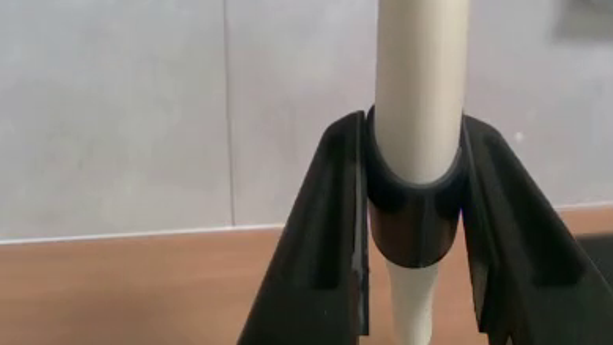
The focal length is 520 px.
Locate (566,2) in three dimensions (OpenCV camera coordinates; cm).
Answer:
(34.9, -22.9, 64.7)

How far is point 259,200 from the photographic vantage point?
77.2 cm

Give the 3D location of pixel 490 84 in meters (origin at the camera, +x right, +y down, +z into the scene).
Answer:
(0.263, -0.126, 0.705)

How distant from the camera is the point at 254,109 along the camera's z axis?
0.687 meters

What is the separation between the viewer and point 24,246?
27.13 inches

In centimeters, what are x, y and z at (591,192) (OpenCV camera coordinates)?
(50.8, 3.7, 86.2)

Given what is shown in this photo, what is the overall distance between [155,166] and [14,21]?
230mm

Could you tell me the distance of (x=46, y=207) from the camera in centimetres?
73.2

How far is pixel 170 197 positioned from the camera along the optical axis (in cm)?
75.1

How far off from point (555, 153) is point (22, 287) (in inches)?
29.93

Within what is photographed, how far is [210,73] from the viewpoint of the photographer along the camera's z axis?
652 millimetres

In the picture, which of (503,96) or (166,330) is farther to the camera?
(503,96)

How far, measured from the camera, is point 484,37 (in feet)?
2.167

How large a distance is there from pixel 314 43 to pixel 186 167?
24.5cm

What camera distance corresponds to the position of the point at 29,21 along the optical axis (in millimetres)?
597

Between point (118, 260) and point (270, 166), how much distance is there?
226 millimetres

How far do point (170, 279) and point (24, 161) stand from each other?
0.791 ft

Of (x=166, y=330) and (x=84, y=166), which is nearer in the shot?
(x=166, y=330)

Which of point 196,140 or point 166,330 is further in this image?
point 196,140

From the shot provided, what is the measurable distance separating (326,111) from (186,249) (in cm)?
25.8

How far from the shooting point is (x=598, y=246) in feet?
2.478
